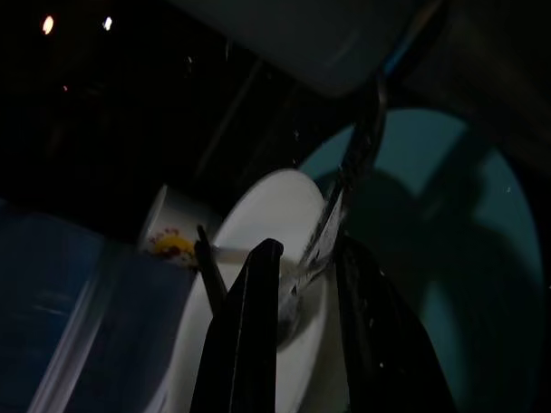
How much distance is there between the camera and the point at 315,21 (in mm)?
246

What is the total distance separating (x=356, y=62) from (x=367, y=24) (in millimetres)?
25

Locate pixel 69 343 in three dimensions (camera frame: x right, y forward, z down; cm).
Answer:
(-17.6, 31.5, 11.7)

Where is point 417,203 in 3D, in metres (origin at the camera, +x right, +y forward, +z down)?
(0.063, 0.163, -0.002)

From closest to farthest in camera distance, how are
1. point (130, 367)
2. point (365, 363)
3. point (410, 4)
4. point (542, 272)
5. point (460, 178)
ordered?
point (365, 363)
point (542, 272)
point (460, 178)
point (410, 4)
point (130, 367)

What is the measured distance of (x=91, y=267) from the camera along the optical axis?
1.238 feet

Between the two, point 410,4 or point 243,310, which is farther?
point 410,4

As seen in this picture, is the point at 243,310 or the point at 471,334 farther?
the point at 471,334

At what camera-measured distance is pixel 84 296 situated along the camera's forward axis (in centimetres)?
33.7

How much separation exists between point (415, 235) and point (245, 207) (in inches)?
4.56

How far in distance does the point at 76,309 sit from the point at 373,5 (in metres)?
0.34

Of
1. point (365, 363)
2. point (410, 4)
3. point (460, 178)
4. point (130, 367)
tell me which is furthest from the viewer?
point (130, 367)

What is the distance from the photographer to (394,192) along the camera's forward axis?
7.02 inches

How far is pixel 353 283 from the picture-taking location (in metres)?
0.08

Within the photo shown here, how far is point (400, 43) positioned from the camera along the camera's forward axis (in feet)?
0.91

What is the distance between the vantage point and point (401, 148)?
0.580 feet

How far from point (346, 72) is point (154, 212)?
255 mm

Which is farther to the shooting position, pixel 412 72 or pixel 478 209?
pixel 412 72

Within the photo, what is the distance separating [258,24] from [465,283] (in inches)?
8.16

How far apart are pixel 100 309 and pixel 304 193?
0.25 m

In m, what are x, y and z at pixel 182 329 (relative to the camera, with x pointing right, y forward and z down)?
(-0.063, 0.253, 0.084)

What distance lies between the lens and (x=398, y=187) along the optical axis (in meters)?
0.18

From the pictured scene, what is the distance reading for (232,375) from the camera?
0.07 metres
